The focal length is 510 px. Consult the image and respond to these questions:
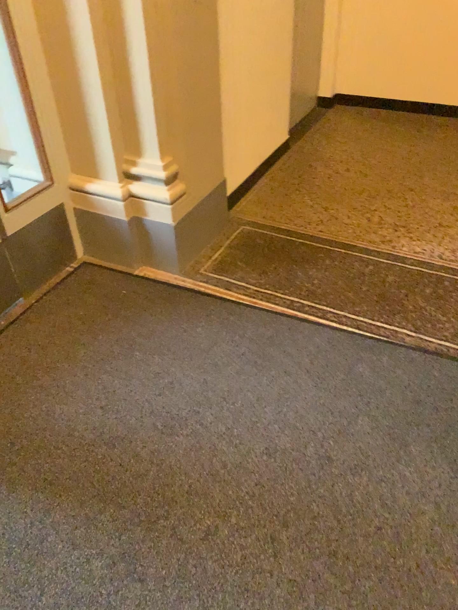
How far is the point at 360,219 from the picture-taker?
283 centimetres

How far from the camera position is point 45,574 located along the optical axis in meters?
1.38

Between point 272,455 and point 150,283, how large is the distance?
108 cm

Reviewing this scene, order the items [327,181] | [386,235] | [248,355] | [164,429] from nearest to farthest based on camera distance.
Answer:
1. [164,429]
2. [248,355]
3. [386,235]
4. [327,181]

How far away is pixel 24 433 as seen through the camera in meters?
1.74

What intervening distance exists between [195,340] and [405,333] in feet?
2.83

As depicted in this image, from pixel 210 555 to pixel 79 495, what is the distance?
445 mm

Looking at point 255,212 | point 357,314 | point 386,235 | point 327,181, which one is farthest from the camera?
point 327,181

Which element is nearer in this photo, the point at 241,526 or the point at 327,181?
the point at 241,526

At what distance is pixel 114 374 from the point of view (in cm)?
195

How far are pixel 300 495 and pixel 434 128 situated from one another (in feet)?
10.8

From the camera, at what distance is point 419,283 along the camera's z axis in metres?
2.36

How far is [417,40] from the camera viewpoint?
386 centimetres

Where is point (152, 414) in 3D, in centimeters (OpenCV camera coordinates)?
(-27, 41, 179)

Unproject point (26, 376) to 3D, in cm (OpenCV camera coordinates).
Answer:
(-78, 30, 196)

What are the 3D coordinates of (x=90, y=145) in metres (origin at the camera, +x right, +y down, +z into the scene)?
(-0.61, -0.68, 2.25)

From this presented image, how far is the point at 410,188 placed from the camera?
3.11 m

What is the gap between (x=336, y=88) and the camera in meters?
4.27

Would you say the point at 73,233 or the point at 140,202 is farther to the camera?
the point at 73,233

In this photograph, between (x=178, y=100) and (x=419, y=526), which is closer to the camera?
(x=419, y=526)

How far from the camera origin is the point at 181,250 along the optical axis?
97.9 inches

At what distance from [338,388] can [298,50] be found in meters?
3.11

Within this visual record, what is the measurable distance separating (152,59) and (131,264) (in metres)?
0.93
